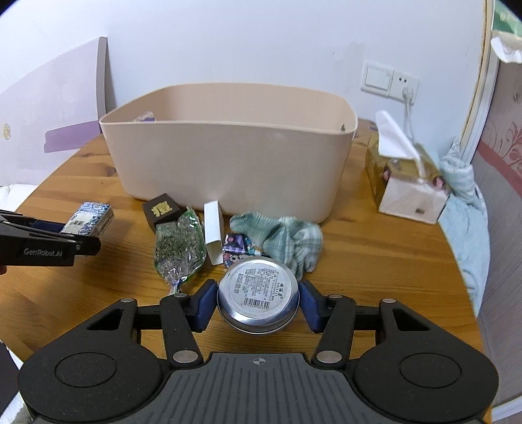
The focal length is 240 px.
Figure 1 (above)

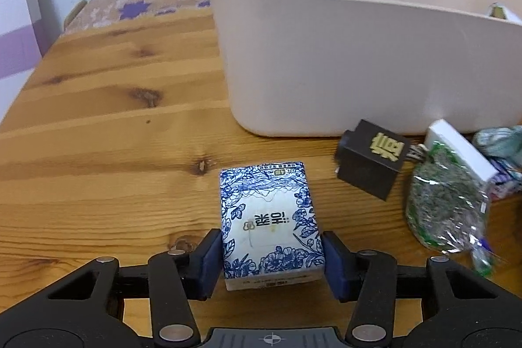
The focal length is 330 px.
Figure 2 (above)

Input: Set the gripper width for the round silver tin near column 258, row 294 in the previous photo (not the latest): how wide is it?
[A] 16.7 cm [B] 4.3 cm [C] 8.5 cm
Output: B
